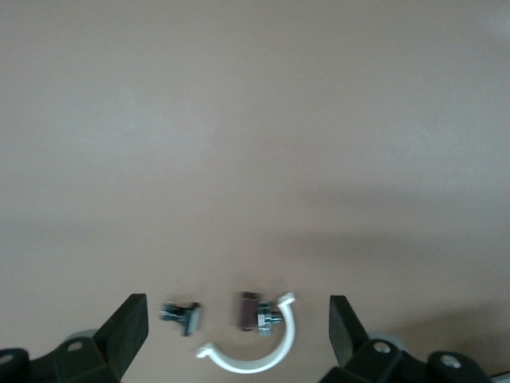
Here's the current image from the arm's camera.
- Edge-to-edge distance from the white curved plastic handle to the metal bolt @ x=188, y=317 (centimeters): 2.8
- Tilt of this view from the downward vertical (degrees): 6
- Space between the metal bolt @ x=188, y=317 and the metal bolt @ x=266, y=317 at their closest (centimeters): 10.0
